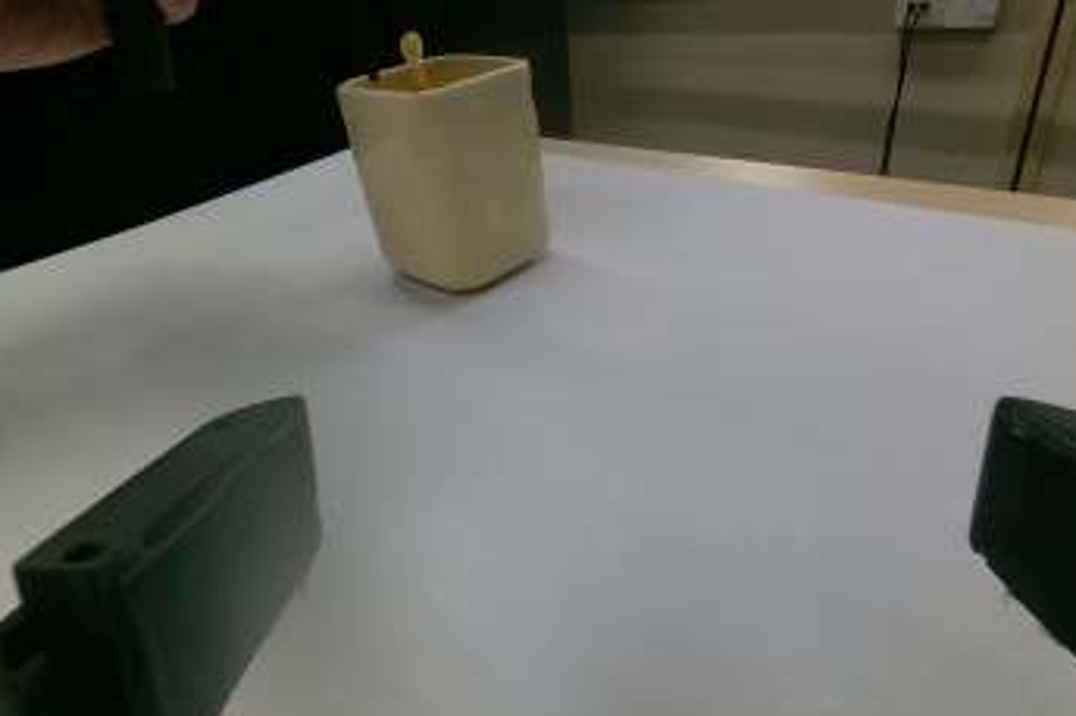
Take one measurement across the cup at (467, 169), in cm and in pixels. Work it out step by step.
Real size: about 9.8 cm
Endpoints: (367, 196), (539, 150)
Size in pixels = sqrt((539 - 367)^2 + (196 - 150)^2) = 178 px
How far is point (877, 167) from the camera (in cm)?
140.0
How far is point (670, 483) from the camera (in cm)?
24.2
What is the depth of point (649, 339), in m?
0.323
